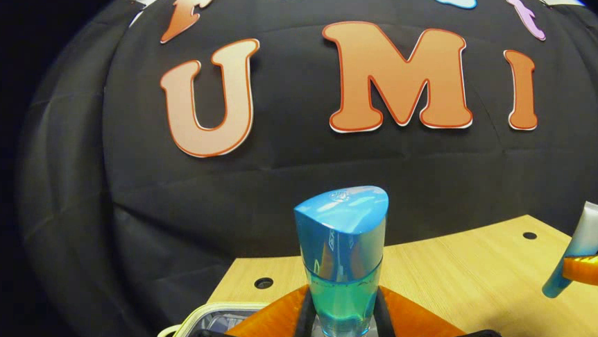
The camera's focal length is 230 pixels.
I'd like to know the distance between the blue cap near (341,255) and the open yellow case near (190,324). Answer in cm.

47.5

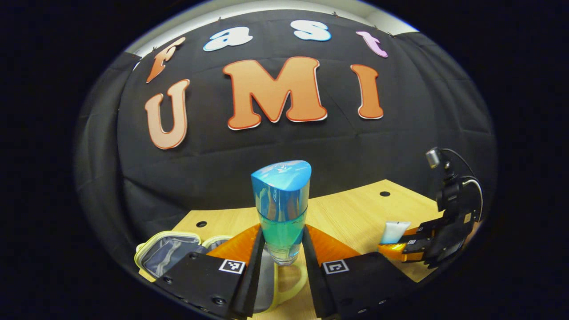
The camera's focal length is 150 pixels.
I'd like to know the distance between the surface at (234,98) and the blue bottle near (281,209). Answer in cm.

51.6

